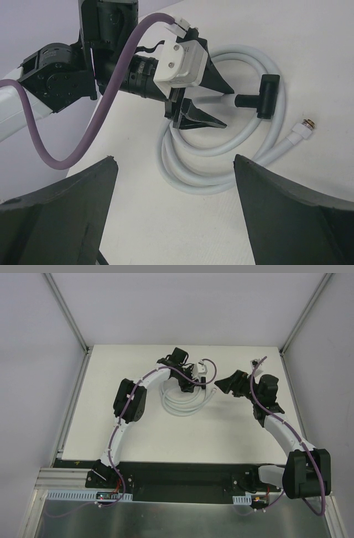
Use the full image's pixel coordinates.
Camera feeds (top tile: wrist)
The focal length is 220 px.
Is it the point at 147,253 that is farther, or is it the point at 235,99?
the point at 147,253

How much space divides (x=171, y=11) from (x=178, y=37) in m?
0.515

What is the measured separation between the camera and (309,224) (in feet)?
0.211

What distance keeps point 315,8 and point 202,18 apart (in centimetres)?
26.7

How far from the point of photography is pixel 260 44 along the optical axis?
0.385 meters

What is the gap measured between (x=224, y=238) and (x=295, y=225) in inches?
10.94

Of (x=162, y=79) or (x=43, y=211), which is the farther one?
(x=162, y=79)

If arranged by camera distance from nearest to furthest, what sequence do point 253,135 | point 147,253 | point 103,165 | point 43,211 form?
point 43,211
point 103,165
point 253,135
point 147,253

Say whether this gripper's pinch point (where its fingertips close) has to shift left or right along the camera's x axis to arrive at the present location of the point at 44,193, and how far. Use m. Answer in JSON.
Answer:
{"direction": "left", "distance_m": 0.052}

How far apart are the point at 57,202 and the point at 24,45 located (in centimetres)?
79.7

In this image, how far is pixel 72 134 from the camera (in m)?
0.829

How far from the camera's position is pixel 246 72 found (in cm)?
38.6

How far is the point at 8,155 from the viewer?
70.9cm

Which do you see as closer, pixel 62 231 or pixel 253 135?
pixel 62 231

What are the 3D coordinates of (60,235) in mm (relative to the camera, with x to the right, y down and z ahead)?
(-43, 37, 79)

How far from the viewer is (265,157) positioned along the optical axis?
12.27 inches

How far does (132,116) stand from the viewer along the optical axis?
0.604 metres

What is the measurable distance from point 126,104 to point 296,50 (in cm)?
46.5

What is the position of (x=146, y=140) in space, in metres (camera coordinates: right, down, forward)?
(-0.075, 0.014, 0.520)

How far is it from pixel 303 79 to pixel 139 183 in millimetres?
371

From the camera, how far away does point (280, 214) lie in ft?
0.272

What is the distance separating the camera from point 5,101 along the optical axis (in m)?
0.252

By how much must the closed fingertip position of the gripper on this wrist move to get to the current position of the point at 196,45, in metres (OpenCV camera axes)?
(0.019, -0.106, 0.061)

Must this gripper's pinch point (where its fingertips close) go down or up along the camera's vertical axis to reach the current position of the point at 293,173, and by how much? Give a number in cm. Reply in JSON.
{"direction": "down", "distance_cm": 3.3}

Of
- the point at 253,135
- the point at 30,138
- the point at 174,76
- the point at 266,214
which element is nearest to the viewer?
the point at 266,214

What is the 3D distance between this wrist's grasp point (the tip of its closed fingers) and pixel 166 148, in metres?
0.302

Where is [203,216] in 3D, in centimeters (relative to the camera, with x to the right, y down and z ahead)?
(4.3, 13.3, 35.3)
